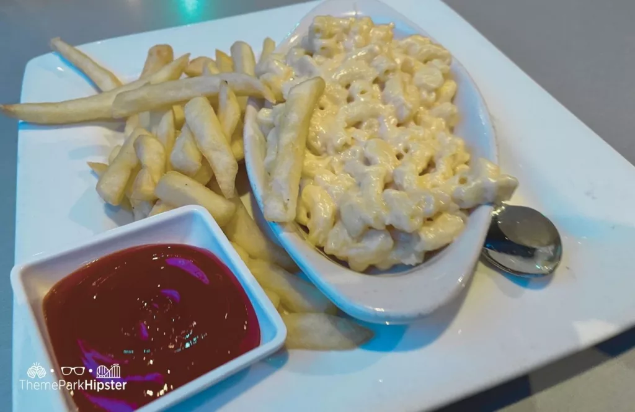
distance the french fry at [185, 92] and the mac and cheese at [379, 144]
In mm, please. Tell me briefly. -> 105 mm
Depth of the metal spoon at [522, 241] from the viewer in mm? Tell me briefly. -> Depth: 299 mm.
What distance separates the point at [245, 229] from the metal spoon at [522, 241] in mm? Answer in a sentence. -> My estimate is 134 mm.
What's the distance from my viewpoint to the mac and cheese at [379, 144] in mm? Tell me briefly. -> About 288 mm.
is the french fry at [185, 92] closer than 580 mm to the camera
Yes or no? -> Yes
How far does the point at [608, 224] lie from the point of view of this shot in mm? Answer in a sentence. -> I'd say 310 mm.
